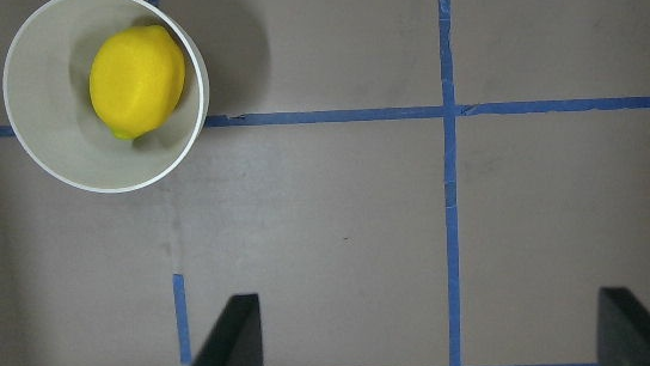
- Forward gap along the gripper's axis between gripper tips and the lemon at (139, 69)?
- I'd say 271mm.
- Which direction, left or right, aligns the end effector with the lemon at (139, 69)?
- I'd say left.
